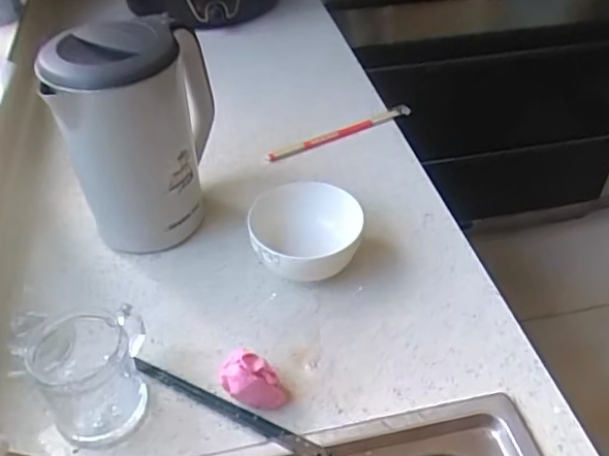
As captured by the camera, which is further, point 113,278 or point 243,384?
point 113,278

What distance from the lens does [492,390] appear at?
0.566m

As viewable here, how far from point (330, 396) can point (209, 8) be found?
2.942ft

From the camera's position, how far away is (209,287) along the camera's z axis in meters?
0.674

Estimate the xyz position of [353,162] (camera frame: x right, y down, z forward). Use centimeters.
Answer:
(7.1, -9.6, 87.1)

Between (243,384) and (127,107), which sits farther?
(127,107)

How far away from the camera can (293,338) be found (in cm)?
62.2

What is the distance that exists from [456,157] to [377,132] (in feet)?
3.114

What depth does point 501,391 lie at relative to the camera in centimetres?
56.6

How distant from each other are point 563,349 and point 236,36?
134.7 centimetres

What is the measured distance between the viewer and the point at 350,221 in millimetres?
689

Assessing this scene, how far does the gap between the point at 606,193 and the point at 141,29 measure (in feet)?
5.824

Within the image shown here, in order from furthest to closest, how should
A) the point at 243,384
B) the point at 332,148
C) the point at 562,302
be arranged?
the point at 562,302 > the point at 332,148 > the point at 243,384

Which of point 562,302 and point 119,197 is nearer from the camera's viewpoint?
point 119,197

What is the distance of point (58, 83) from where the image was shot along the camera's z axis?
0.574 meters

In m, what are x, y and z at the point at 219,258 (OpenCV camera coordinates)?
(-0.102, 0.036, 0.713)

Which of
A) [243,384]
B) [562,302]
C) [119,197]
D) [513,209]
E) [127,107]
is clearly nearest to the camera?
[243,384]

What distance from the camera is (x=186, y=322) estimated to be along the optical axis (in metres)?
0.627

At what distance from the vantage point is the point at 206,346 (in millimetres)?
607

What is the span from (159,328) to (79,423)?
0.410ft

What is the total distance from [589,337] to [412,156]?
1.267m

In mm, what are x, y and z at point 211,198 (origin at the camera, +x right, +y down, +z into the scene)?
(-125, -39, 802)

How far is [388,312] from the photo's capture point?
64.4 centimetres
